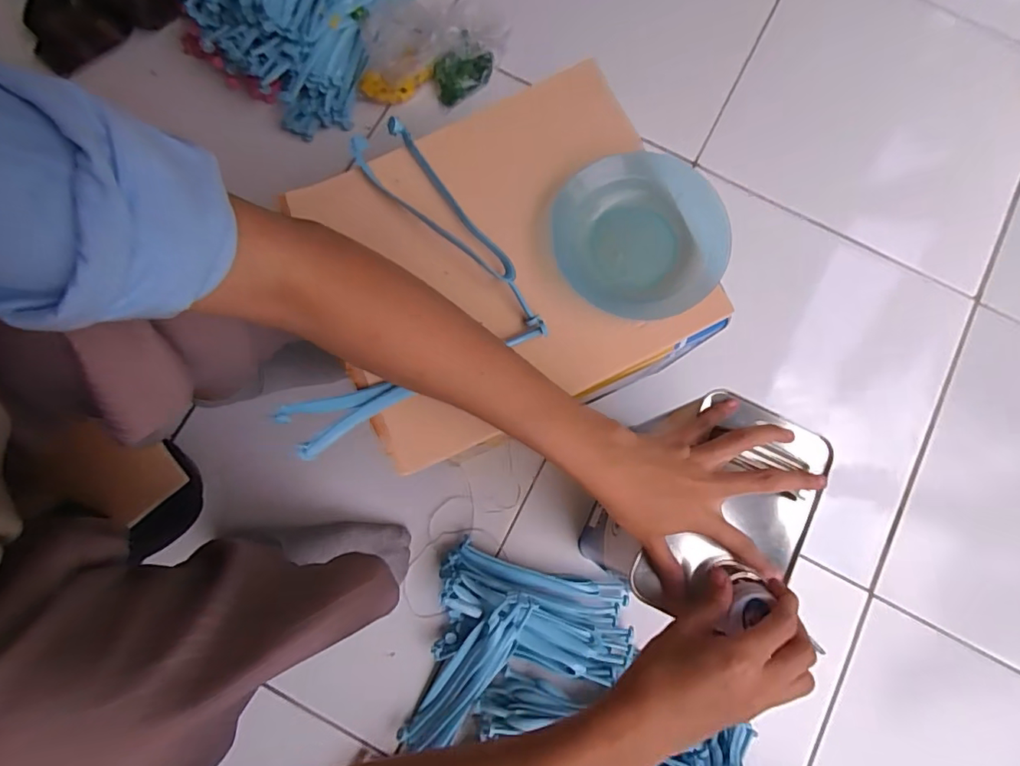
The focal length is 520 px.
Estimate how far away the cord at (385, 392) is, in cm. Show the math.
Opposite edges: (275, 414), (518, 286)
True size ~ 20.7 cm
Size in pixels = sqrt((518 - 275)**2 + (414 - 286)**2) = 275 px
Depth = focal length * true size / size in pixels = 520 * 20.7 / 275 = 39.1 cm
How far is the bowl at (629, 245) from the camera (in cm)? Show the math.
Opposite edges: (550, 234), (731, 234)
True size ~ 14.0 cm
Size in pixels = 731 - 550 = 181 px
Depth = focal length * true size / size in pixels = 520 * 14.0 / 181 = 40.2 cm
